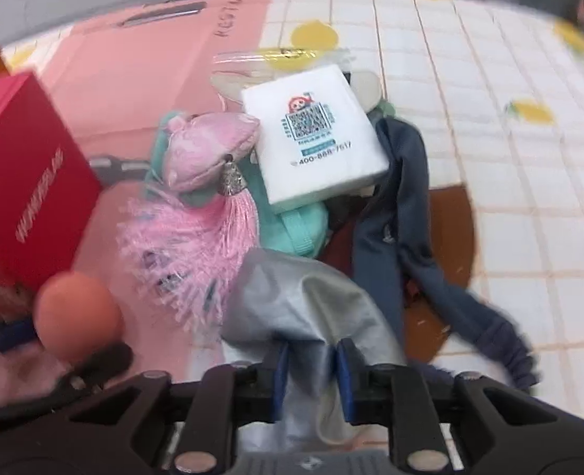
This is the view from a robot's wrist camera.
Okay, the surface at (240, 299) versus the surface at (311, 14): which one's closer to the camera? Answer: the surface at (240, 299)
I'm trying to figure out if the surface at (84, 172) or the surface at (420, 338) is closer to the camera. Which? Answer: the surface at (420, 338)
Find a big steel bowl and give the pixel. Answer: The camera can't see the big steel bowl from here.
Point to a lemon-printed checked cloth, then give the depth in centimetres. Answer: (555, 214), 23 cm
